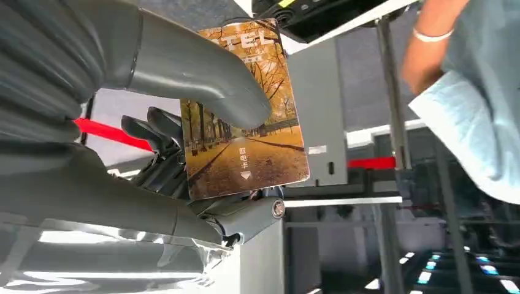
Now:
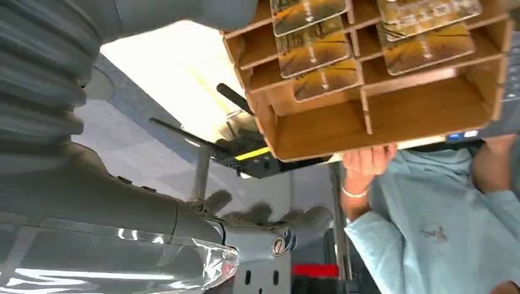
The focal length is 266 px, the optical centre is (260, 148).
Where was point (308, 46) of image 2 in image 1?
out of view
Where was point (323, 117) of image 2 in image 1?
out of view
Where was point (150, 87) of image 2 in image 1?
out of view
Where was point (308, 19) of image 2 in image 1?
out of view
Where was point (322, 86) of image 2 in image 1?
out of view
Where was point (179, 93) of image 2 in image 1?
out of view
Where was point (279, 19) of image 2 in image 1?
out of view
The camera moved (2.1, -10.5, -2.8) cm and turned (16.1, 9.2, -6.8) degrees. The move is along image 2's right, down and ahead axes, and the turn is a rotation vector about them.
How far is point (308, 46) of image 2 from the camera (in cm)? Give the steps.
In image 1: out of view, so can't triangulate
Depth ≈ 21.6 cm
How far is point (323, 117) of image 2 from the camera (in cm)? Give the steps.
In image 1: out of view, so can't triangulate
Depth ≈ 29.9 cm
